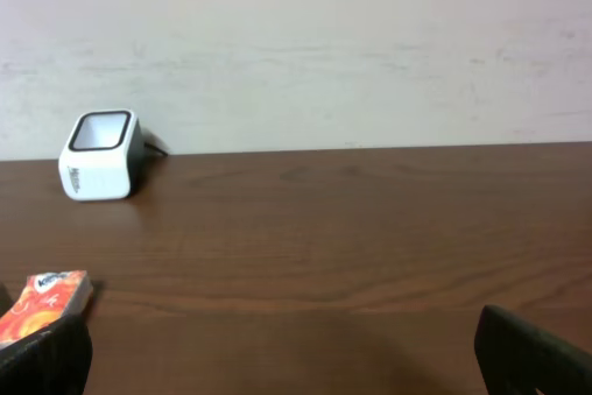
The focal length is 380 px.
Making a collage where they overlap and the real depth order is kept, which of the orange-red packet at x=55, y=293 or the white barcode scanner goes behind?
The white barcode scanner
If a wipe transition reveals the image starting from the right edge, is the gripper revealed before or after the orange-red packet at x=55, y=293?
Before
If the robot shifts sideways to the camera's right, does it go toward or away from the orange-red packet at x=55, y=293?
Away from
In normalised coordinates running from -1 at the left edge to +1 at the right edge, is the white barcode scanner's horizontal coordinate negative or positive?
Negative
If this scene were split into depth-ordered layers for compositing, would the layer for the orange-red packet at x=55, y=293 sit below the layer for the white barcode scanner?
No
